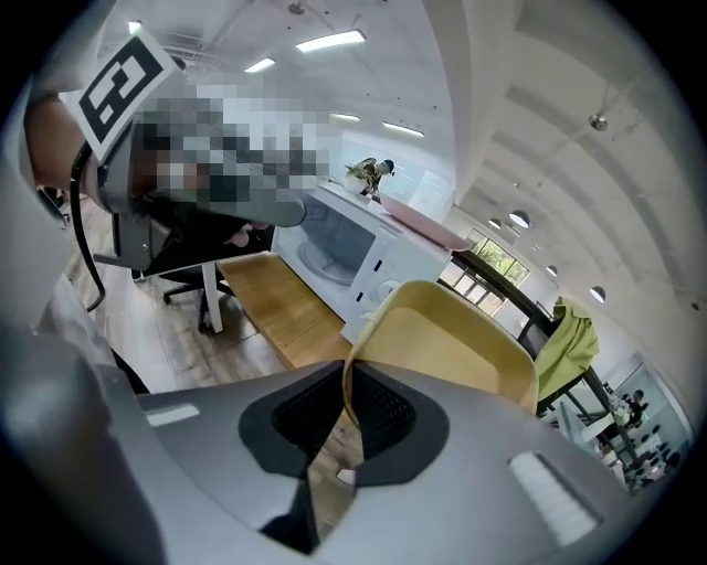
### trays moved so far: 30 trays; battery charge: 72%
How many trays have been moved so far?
30 trays

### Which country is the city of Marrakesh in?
Marrakesh is in Morocco.

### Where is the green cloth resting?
The green cloth is draped over a dark frame on the right side of the scene.

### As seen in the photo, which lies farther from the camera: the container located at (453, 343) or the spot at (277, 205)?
container located at (453, 343)

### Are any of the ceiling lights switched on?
Yes, several of the ceiling lights are glowing.

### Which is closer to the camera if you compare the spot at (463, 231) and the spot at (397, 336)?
spot at (397, 336)

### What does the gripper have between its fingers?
The gripper is holding the edge of a yellow tray-like container.

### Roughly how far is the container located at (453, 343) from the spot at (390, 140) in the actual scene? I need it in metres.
5.842

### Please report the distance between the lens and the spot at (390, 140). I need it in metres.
4.064

